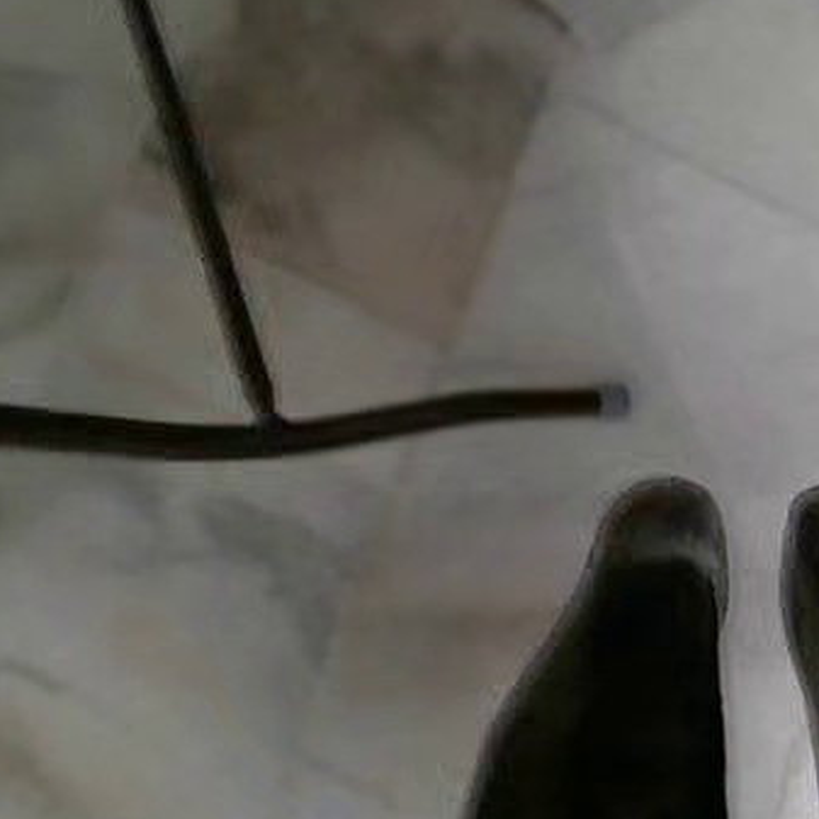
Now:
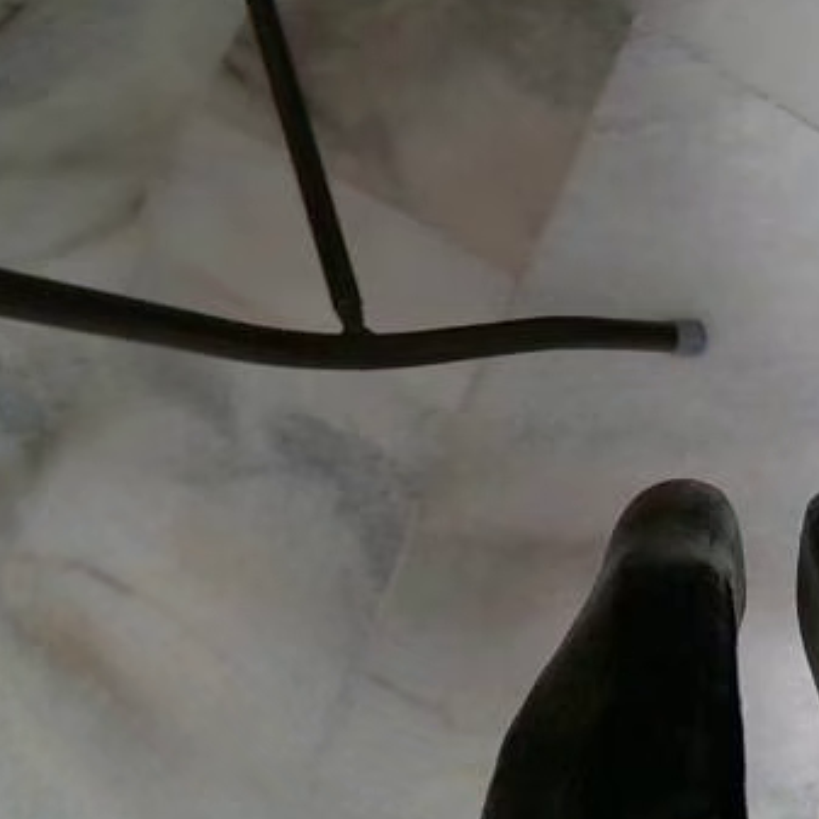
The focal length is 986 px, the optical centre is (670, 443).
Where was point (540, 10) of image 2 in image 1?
[457, 82]
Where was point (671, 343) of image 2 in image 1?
[595, 408]
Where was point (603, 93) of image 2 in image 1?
[522, 161]
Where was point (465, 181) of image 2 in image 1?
[388, 255]
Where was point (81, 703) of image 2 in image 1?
[14, 807]
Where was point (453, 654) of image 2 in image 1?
[391, 735]
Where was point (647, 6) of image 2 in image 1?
[562, 73]
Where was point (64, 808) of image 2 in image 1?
out of view
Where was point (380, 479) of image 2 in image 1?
[312, 560]
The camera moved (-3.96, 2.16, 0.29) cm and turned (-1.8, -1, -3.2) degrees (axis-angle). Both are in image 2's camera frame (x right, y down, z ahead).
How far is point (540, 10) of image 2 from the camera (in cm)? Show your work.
In image 1: (457, 82)
Lens distortion: small
Corrected for the turn = (457, 82) rotated by (1.8, 1, 3.2) degrees = (494, 37)
Parallax in x = 494 − 540 = -46 px
Pixels from centre = 494 − 670 = -176 px
Depth = (focal length × move right − pixels from centre × move ahead) / parallax = (986 × (-3.96) − (-176) × 0.29) / (-46) = (-3904.56 − (-51.04)) / (-46) = -3853.52 / (-46) = 83.8 cm
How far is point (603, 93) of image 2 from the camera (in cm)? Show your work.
In image 1: (522, 161)
Lens distortion: small
Corrected for the turn = (522, 161) rotated by (1.8, 1, 3.2) degrees = (555, 120)
Parallax in x = 555 − 603 = -48 px
Pixels from centre = 555 − 670 = -115 px
Depth = (focal length × move right − pixels from centre × move ahead) / parallax = (986 × (-3.96) − (-115) × 0.29) / (-48) = (-3904.56 − (-33.35)) / (-48) = -3871.21 / (-48) = 80.7 cm
